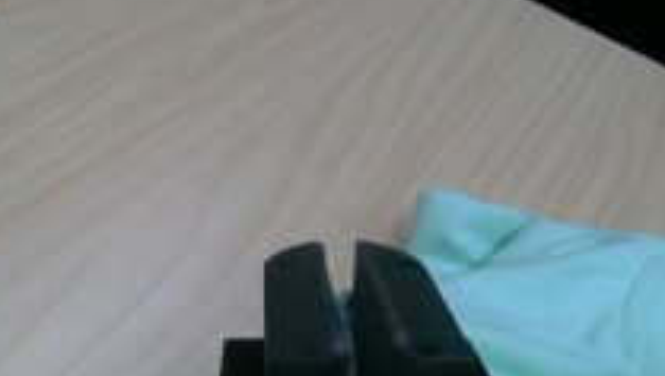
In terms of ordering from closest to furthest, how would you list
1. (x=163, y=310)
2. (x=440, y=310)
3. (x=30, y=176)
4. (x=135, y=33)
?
1. (x=440, y=310)
2. (x=163, y=310)
3. (x=30, y=176)
4. (x=135, y=33)

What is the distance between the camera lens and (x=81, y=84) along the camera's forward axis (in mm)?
256

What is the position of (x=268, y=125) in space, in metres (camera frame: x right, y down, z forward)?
(-0.025, -0.023, 0.266)

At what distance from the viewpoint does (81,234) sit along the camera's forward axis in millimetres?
204

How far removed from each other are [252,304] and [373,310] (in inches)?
4.48

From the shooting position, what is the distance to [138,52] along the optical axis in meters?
0.28

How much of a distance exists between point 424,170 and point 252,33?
0.10 meters

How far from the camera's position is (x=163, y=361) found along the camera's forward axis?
7.09 inches

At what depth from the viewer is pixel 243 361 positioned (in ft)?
0.29

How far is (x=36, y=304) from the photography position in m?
0.18

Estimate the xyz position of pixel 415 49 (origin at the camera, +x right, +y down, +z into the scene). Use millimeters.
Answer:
(38, -64, 334)

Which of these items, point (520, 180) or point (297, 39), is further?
point (297, 39)

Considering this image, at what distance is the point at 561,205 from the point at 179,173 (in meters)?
0.15

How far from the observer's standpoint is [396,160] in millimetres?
269

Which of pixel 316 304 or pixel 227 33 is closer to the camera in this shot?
pixel 316 304

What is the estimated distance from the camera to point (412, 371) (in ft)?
0.25

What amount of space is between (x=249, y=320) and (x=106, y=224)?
2.16 inches

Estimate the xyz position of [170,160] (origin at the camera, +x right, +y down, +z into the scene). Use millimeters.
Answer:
(-57, -9, 238)

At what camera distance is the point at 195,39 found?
0.970 ft

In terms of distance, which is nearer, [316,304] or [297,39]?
[316,304]

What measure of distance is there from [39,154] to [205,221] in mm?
60

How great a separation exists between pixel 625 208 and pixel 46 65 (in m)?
0.23

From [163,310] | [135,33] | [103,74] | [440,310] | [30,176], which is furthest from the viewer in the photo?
[135,33]
